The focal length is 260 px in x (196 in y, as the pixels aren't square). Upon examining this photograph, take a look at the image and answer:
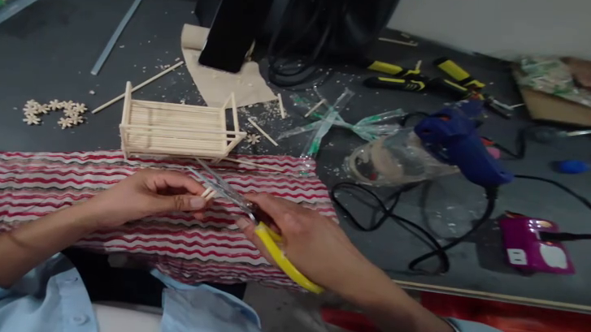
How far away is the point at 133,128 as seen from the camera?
27.4cm

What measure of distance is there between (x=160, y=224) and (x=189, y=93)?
0.880 feet

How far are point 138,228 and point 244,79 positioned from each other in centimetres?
35.1

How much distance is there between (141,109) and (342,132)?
0.319 metres

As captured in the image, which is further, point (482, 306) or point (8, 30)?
point (482, 306)

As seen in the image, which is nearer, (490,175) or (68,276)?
(68,276)

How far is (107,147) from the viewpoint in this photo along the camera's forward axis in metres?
0.281

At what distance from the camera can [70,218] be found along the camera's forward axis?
0.186 metres

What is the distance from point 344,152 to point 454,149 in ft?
0.447

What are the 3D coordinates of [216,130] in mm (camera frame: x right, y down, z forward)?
(-95, -64, 333)

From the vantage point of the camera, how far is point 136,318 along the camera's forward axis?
0.176 meters

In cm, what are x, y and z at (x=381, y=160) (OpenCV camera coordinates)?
(9.5, -0.8, 41.7)

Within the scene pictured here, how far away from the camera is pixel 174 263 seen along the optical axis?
10.87 inches

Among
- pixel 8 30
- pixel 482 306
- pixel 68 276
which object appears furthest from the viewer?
pixel 482 306

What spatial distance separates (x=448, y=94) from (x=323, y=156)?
0.347 metres

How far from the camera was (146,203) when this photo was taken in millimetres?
216

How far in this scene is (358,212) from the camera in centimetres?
44.2

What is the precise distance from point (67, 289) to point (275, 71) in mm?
509

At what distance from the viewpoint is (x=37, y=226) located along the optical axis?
0.171 meters

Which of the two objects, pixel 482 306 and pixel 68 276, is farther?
pixel 482 306

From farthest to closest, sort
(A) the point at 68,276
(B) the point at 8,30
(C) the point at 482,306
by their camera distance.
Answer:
(C) the point at 482,306 → (B) the point at 8,30 → (A) the point at 68,276

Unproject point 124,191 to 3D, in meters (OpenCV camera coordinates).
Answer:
(-0.155, 0.031, 0.210)

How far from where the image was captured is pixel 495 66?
81.1 cm
